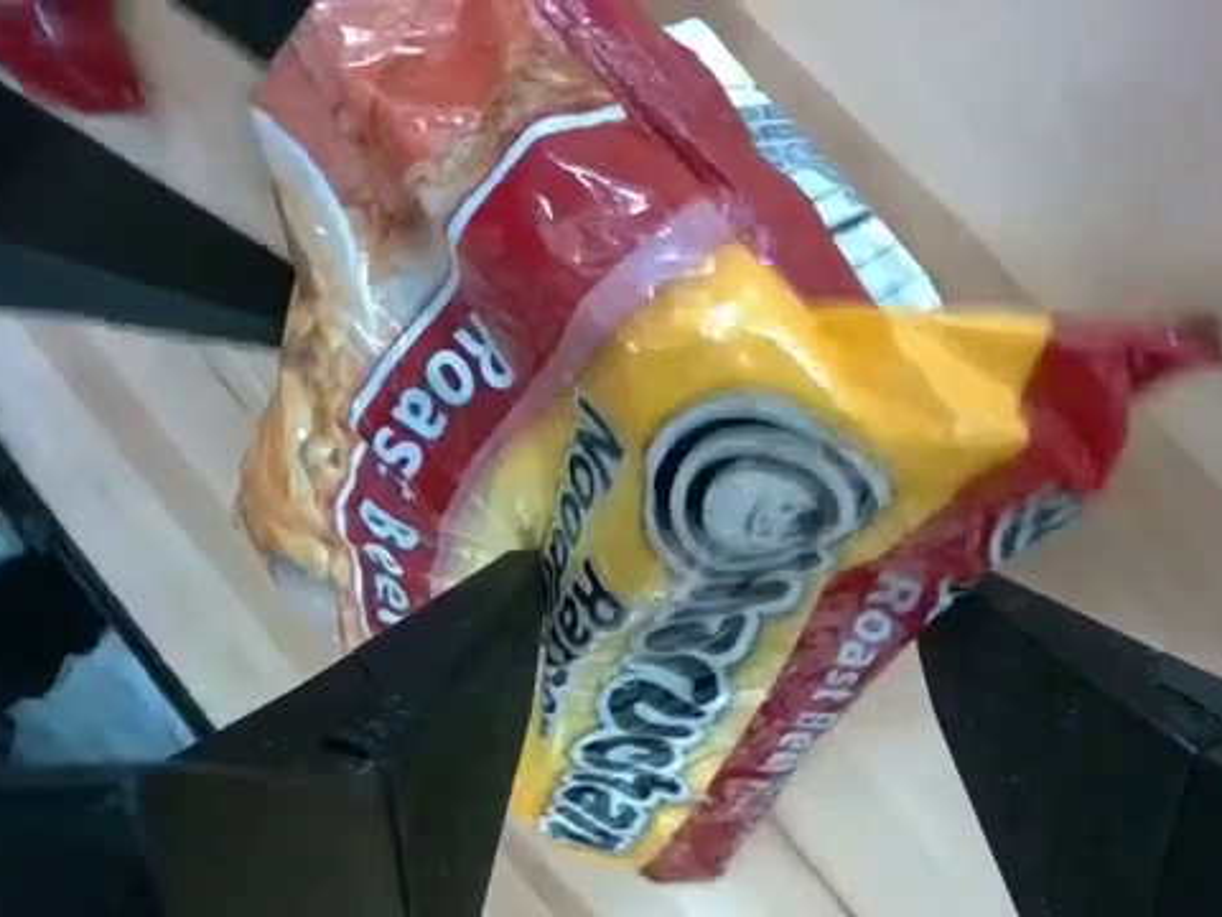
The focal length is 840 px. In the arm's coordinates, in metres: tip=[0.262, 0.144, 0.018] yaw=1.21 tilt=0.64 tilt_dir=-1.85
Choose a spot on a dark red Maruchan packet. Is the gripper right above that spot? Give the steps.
Dark red Maruchan packet: pixel (82, 42)
Going straight down, the gripper lands at: (753, 599)
Error right in the image ~ -0.159 m
Error up in the image ~ 0.071 m
Image right, in the arm's axes = (cos(yaw), sin(yaw)) = (cos(1.21), sin(1.21)) = (0.353, 0.936)
Image up, in the arm's axes = (-sin(yaw), cos(yaw)) = (-0.936, 0.353)
Move = error right * image right + error up * image up = -0.159 * (0.353, 0.936) + 0.071 * (-0.936, 0.353) = (-0.123, -0.124) m
Target = tip + move = (0.262, 0.144) + (-0.123, -0.124) = (0.139, 0.020) m
Length of the move = sqrt((-0.123)**2 + (-0.124)**2) = 0.175 m
Lined up (within 0.02 m)? 0.175 >= 0.02, so no
